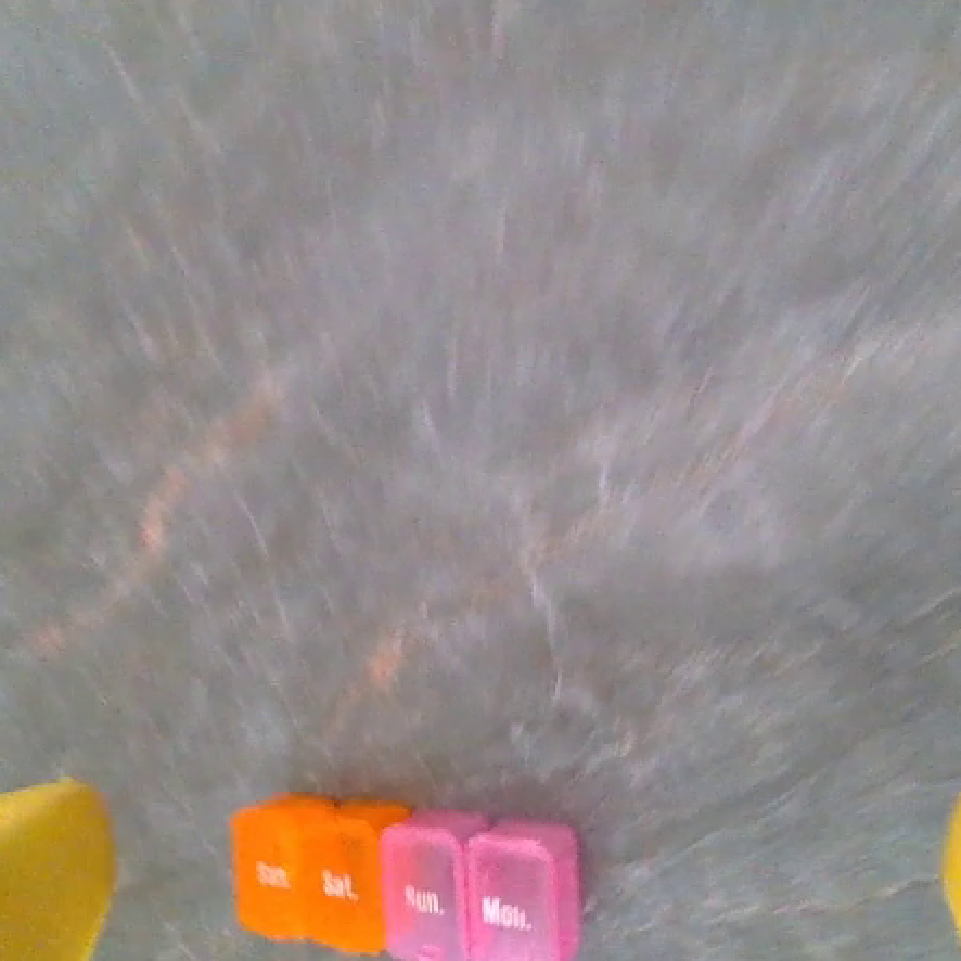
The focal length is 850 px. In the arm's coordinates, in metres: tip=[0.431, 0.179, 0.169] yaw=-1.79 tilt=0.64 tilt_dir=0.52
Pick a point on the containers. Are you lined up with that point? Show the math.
Containers: at (408, 890)
Spot straight below the gripper: (776, 640)
Gap right in the image ~ -0.101 m
Gap up in the image ~ -0.078 m
Image right, in the arm's axes = (cos(yaw), sin(yaw)) = (cos(-1.79), sin(-1.79)) = (-0.217, -0.976)
Image up, in the arm's axes = (-sin(yaw), cos(yaw)) = (0.976, -0.217)
Move = gap right * image right + gap up * image up = -0.101 * (-0.217, -0.976) + (-0.078) * (0.976, -0.217) = (-0.054, 0.116) m
Target = tip + move = (0.431, 0.179) + (-0.054, 0.116) = (0.377, 0.295) m
Length of the move = sqrt((-0.054)**2 + 0.116**2) = 0.128 m
Lined up (within 0.02 m)? 0.128 >= 0.02, so no
